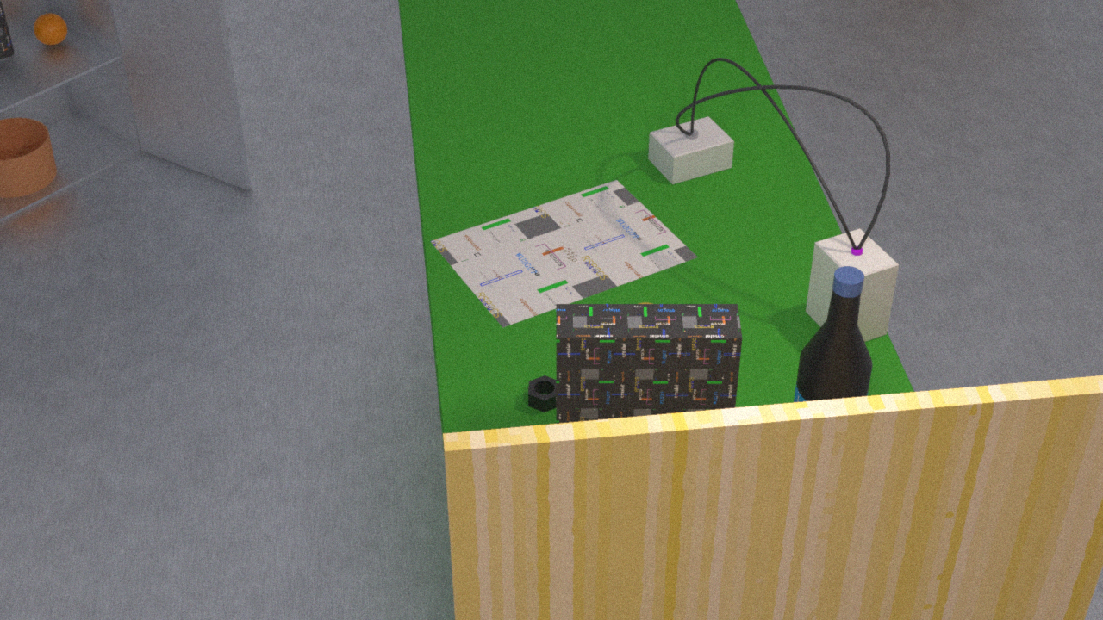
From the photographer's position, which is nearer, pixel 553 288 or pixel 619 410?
pixel 619 410

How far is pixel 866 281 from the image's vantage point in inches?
72.91

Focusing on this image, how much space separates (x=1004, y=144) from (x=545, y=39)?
1.378 meters

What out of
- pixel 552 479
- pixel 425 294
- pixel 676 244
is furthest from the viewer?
pixel 425 294

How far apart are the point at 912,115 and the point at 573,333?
2.225 metres

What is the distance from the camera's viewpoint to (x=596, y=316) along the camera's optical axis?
5.005ft

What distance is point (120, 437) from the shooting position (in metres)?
2.711

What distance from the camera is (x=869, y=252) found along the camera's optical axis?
187.7 centimetres

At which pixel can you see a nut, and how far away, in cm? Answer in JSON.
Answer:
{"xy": [539, 399], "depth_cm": 181.4}

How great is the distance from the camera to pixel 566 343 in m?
1.506

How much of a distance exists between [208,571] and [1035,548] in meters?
1.492

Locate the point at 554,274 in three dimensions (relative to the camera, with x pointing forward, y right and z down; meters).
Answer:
(2.030, 0.004, -0.047)

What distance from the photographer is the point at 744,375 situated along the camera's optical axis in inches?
73.79

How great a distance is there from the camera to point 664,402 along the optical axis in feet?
5.103

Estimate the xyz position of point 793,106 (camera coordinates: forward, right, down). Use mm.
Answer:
(3557, 561, -473)

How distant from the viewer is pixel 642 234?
2.098 metres

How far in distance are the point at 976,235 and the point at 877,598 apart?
1.917 meters

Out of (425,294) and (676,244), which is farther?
(425,294)
